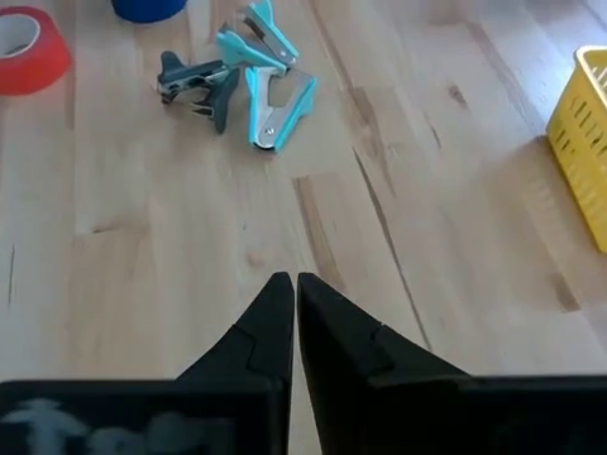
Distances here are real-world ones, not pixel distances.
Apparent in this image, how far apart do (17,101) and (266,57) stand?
17.5cm

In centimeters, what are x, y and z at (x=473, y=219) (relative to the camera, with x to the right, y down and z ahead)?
(9.9, -0.5, 25.0)

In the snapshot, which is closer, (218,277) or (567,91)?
(218,277)

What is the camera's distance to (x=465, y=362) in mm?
214

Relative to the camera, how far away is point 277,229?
237mm

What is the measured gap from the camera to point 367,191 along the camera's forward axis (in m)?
0.253

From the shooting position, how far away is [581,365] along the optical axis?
21.8cm

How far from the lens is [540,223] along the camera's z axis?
0.253m

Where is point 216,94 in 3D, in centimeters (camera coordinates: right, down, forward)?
(-5.6, -8.5, 25.7)

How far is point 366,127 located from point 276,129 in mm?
61

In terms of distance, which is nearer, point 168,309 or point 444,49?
point 168,309

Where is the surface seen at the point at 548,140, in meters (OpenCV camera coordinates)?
(0.157, -0.056, 0.280)

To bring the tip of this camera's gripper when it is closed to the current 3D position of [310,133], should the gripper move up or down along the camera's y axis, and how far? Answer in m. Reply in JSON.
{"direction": "up", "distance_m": 0.080}

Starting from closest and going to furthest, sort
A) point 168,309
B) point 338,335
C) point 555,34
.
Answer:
1. point 338,335
2. point 168,309
3. point 555,34

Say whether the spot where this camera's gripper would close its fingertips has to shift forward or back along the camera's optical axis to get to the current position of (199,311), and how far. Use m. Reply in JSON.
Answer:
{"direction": "forward", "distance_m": 0.103}

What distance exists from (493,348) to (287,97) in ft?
0.636

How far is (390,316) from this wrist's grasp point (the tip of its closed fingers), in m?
0.123

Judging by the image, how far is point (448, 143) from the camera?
0.274 m

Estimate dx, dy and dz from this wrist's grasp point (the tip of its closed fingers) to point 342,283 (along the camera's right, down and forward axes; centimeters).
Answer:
(2.1, 1.2, 11.6)

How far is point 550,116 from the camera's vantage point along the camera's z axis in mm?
269

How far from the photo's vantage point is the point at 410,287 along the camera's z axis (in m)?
0.228

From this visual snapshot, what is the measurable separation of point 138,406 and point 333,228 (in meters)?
0.211

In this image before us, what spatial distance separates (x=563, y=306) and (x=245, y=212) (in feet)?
0.588

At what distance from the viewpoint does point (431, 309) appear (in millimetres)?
224

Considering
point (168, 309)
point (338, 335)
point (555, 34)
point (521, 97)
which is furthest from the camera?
point (555, 34)

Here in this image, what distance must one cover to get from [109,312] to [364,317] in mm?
174

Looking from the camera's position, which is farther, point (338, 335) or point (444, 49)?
point (444, 49)
